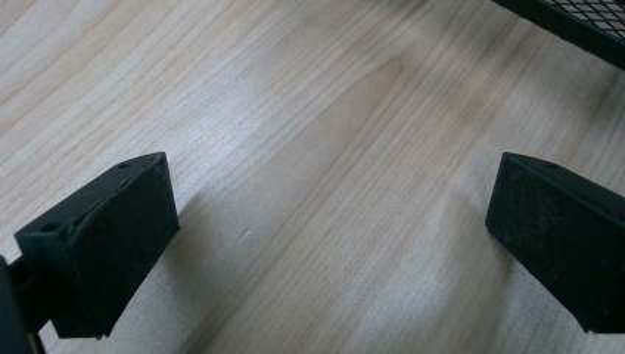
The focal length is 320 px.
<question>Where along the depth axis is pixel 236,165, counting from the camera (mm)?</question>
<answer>120 mm</answer>
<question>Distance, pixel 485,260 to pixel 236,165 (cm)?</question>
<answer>9.3 cm</answer>
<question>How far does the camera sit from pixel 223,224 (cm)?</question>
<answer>11.3 cm</answer>
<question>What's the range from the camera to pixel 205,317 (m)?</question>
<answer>0.103 m</answer>
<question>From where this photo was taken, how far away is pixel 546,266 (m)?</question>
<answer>0.076 m</answer>
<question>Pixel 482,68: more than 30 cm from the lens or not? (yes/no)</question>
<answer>No</answer>
